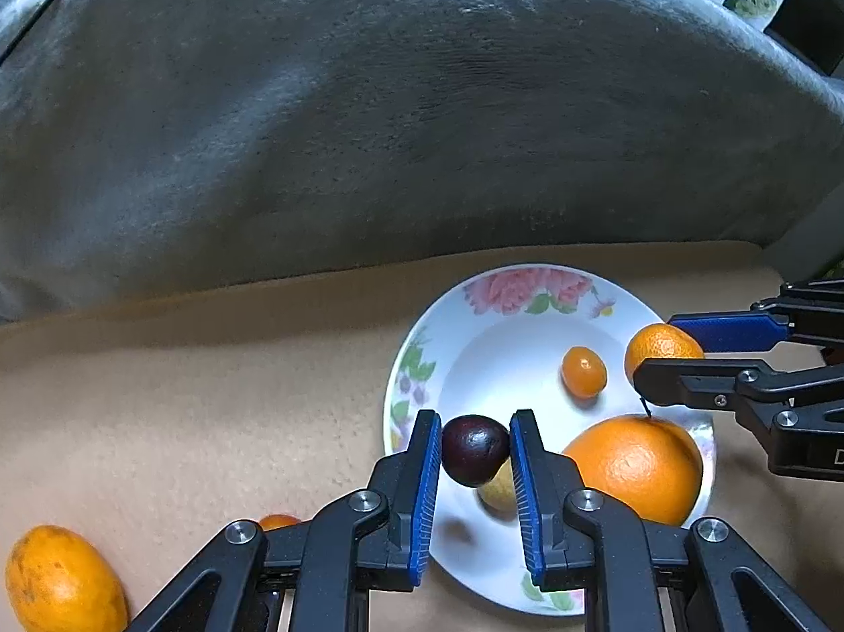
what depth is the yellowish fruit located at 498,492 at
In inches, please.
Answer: 6.4 in.
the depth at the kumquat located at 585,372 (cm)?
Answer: 20.2 cm.
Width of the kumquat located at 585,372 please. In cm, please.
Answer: 2.6 cm.
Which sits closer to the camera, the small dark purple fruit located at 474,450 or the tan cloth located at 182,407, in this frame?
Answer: The small dark purple fruit.
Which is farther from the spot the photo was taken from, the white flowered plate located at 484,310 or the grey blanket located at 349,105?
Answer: The white flowered plate.
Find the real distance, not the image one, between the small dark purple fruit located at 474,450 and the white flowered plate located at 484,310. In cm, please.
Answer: 10.5 cm.
